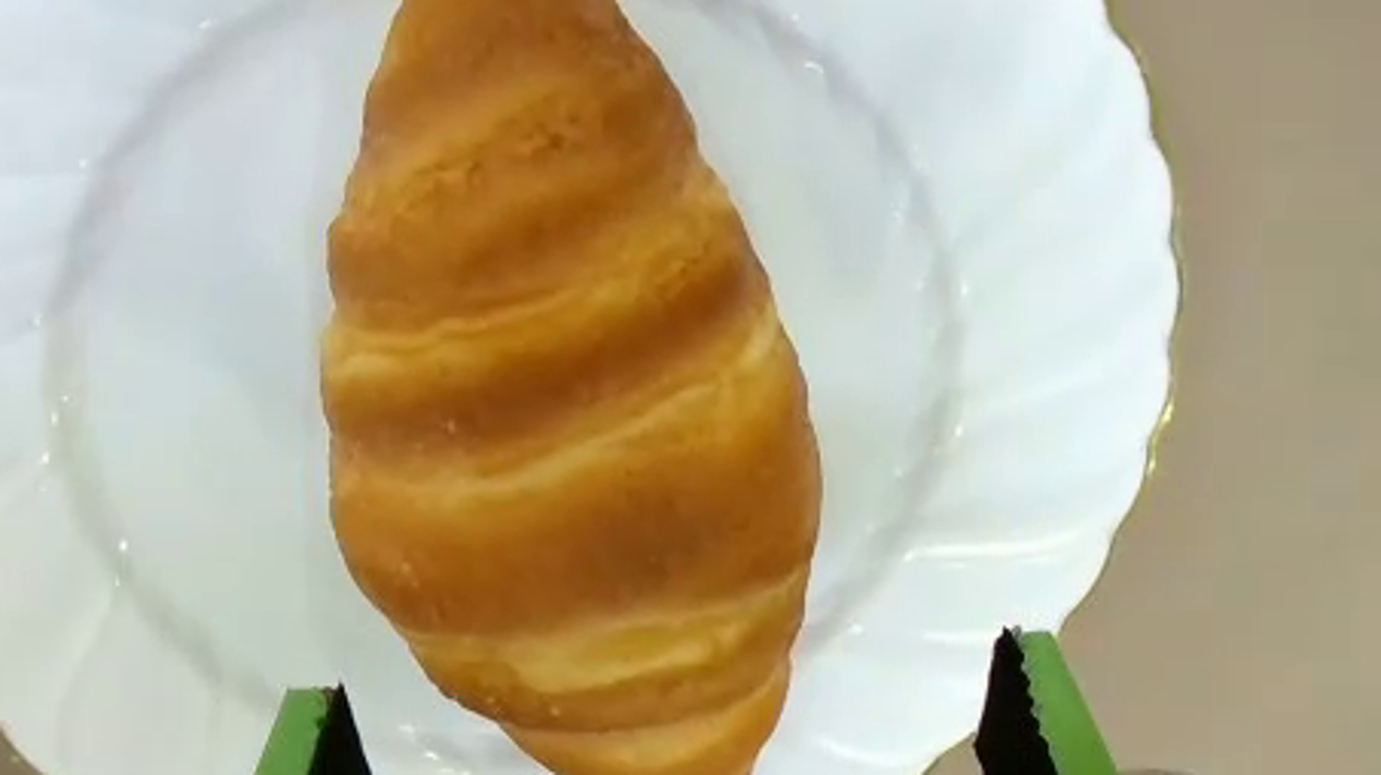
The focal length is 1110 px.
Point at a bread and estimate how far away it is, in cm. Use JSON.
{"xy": [562, 370], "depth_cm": 13.3}
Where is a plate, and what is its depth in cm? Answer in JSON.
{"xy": [1, 242], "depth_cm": 14.6}
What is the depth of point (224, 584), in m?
0.18
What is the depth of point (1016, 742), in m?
0.12
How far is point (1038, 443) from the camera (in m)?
0.18
